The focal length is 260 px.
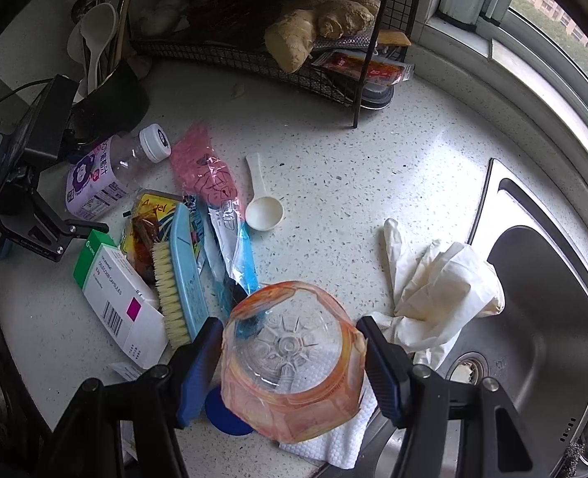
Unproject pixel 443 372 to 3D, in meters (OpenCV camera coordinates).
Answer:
(0.118, 0.102, 0.152)

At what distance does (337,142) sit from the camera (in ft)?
0.71

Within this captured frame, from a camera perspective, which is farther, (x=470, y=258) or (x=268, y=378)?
(x=470, y=258)

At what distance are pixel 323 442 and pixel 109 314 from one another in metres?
0.20

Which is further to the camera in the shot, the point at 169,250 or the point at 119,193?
the point at 119,193

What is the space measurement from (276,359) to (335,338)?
27 mm

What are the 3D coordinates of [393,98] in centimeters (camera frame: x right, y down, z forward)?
(10.7, -15.4, 22.9)

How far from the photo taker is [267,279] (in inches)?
7.28

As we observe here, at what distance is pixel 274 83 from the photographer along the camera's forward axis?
0.24 m

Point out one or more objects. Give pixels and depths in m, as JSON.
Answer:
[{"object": "orange label", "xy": [295, 409], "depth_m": 0.085}, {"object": "white scoop", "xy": [264, 210], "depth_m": 0.200}]

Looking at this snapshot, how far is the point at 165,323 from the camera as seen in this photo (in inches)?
6.06

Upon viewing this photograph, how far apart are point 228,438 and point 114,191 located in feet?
0.80

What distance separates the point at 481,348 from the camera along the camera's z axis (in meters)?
0.15

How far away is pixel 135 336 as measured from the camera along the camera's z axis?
161 millimetres

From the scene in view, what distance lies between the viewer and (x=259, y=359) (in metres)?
0.10

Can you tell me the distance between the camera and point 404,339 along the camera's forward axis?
12.7 cm

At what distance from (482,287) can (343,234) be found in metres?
0.11

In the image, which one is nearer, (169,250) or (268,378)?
(268,378)
